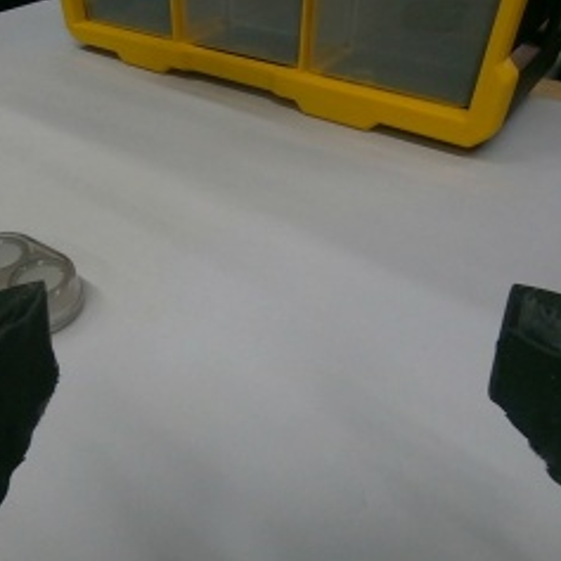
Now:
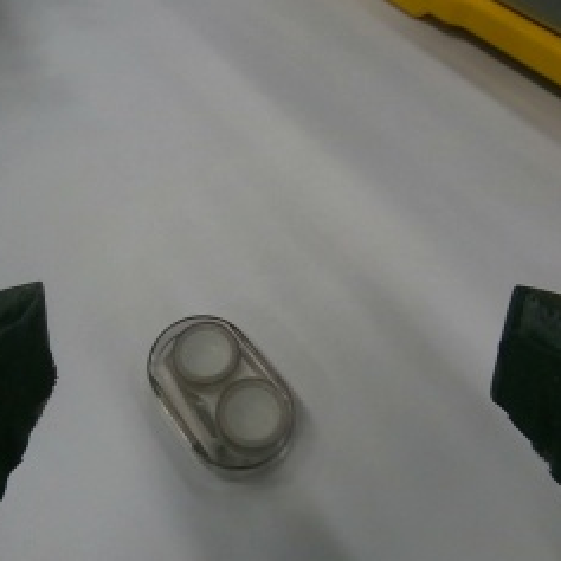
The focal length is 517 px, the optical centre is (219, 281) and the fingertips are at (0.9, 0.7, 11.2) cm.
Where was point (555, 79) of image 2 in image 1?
[255, 84]
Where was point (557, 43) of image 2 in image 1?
[247, 61]
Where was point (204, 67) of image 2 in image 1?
out of view
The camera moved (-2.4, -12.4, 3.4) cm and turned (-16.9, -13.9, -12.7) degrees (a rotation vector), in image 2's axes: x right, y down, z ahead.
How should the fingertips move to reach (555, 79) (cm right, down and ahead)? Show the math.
In image 1: (255, 84)
Lens distortion: small
Without the rotation = (255, 84) rotated by (16.9, 13.9, 12.7) degrees = (480, -107)
Shift in y = -107 - 79 = -186 px
Pixels from centre = -107 - 281 = -388 px
Depth = (focal length · move down - pixels from centre · move ahead) / shift = (517 · (-12.4) - (-388) · 3.4) / (-186) = (-6410.8 - (-1319.2)) / (-186) = -5091.6 / (-186) = 27.4 cm
Right of the camera ≈ 18.0 cm
Down from the camera ≈ -10.8 cm
From the fingertips = (right, down, depth) - fingertips = (18.0, -10.8, 27.4) - (0.9, 0.7, 11.2) = (17.1, -11.5, 16.2) cm
Would closing now pinch that exact spot? no
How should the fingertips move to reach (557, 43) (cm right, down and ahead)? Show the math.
In image 1: (247, 61)
Lens distortion: small
Without the rotation = (247, 61) rotated by (16.9, 13.9, 12.7) degrees = (479, -142)
Shift in y = -142 - 43 = -185 px
Pixels from centre = -142 - 281 = -423 px
Depth = (focal length · move down - pixels from centre · move ahead) / shift = (517 · (-12.4) - (-423) · 3.4) / (-185) = (-6410.8 - (-1438.2)) / (-185) = -4972.6 / (-185) = 26.9 cm
Right of the camera ≈ 17.8 cm
Down from the camera ≈ -12.5 cm
From the fingertips = (right, down, depth) - fingertips = (17.8, -12.5, 26.9) - (0.9, 0.7, 11.2) = (16.9, -13.2, 15.7) cm
Would closing now pinch that exact spot? no
